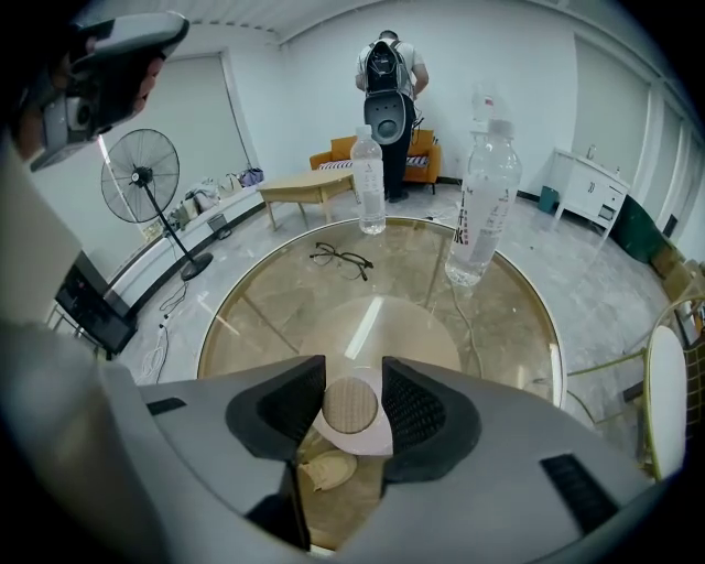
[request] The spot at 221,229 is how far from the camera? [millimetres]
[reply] 1807 mm
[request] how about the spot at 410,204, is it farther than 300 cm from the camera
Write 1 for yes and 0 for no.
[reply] 0
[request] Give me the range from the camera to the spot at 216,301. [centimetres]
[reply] 98 cm
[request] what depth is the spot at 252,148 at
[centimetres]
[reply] 184 cm
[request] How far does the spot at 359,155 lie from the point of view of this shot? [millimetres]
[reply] 276 mm
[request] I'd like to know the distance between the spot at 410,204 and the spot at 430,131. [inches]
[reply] 45 in
